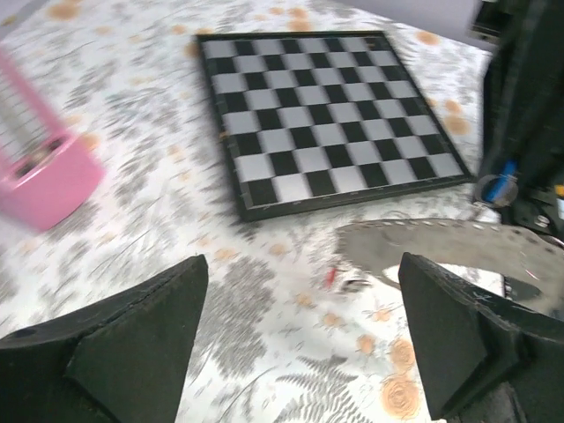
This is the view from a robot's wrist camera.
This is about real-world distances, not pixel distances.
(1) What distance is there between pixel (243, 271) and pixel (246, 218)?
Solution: 5.7 cm or so.
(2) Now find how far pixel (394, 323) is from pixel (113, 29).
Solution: 56.0 cm
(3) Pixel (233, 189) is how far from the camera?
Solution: Roughly 42.8 cm from the viewpoint.
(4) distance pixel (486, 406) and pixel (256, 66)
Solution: About 53.2 cm apart.
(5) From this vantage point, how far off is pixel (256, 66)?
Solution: It's 54.0 cm away.
